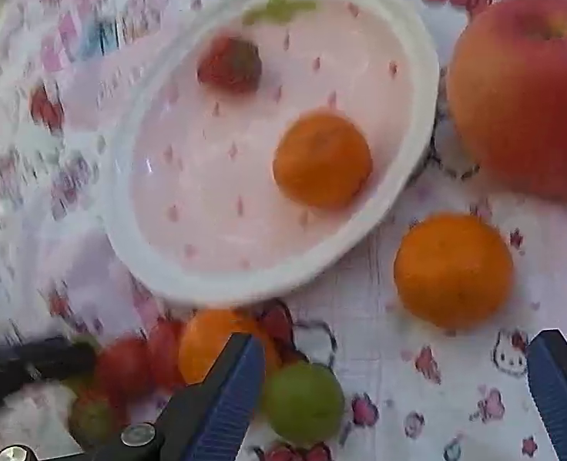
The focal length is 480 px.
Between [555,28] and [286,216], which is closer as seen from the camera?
[555,28]

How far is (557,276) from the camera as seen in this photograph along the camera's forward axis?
0.508ft

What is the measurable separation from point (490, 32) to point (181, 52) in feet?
0.681

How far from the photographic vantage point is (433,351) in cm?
17.1

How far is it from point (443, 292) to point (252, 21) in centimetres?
21.2

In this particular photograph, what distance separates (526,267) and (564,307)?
22 millimetres

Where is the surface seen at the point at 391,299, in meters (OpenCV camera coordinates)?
(0.043, 0.028, 0.188)

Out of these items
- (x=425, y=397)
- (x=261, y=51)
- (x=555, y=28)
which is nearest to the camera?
(x=555, y=28)

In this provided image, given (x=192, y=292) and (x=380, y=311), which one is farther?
(x=192, y=292)

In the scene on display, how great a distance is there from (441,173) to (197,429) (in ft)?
0.511

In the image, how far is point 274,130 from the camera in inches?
10.11

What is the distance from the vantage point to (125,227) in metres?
0.256

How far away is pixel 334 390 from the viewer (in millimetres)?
170

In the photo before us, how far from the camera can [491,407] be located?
0.487 feet

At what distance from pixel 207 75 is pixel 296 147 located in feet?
0.339

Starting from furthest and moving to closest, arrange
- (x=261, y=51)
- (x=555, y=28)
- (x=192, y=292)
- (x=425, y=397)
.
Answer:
(x=261, y=51) > (x=192, y=292) > (x=425, y=397) > (x=555, y=28)

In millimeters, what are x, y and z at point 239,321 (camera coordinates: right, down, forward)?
(-19, 37, 194)

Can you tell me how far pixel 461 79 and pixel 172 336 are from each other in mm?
169

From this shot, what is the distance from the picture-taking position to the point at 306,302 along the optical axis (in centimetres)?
20.7

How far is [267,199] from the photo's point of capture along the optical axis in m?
0.243

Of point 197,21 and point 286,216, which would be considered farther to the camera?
point 197,21

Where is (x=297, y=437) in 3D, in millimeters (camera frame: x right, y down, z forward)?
(2, 76, 164)

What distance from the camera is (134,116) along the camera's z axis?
28.8cm
